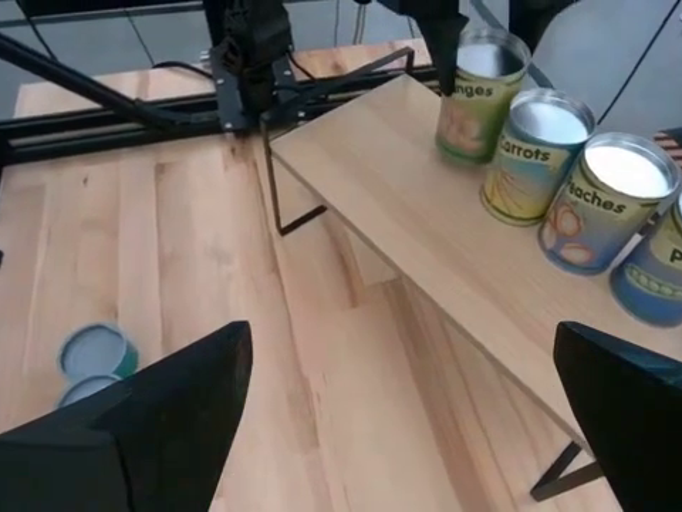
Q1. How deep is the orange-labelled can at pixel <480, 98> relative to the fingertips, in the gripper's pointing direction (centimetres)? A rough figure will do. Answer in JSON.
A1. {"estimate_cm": 31}

